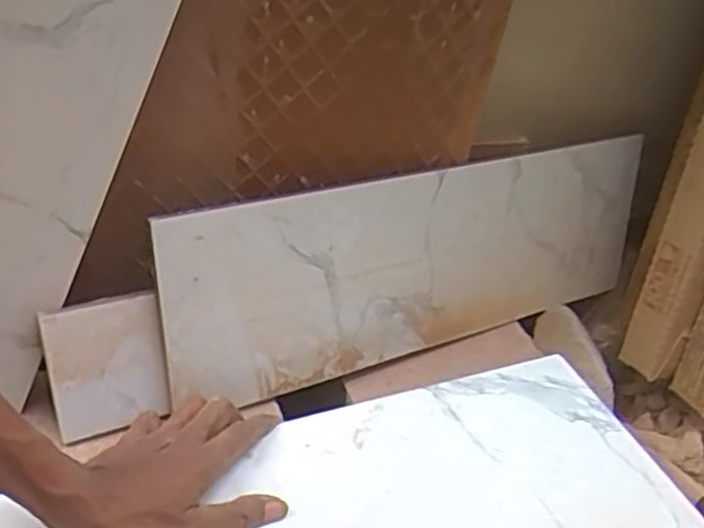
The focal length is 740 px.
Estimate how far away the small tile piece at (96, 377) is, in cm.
52.0
